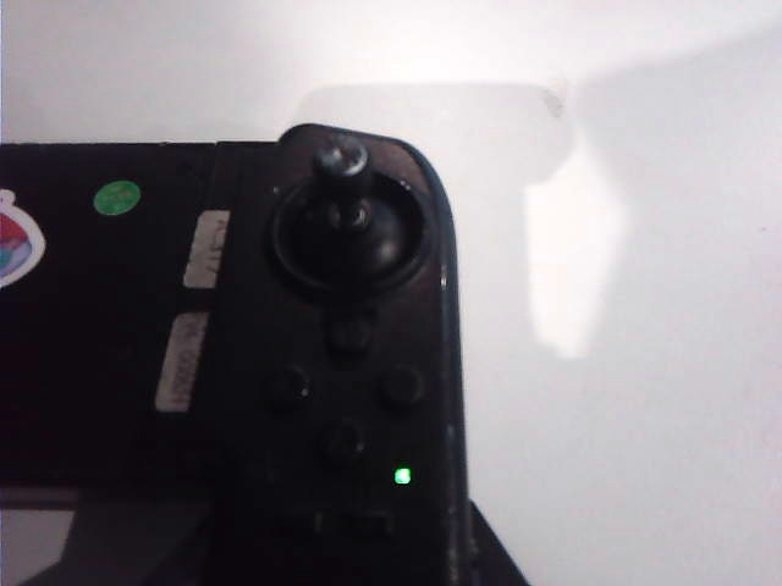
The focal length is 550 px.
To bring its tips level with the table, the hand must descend 0.023 metres.
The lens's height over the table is 0.125 metres.
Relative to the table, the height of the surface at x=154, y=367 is 0.030 metres.
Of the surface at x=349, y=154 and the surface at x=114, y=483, the surface at x=114, y=483 is lower.
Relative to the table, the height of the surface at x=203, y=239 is 0.029 metres.
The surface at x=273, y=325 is 0.039 metres above the table.
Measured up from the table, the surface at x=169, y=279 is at 0.029 metres.
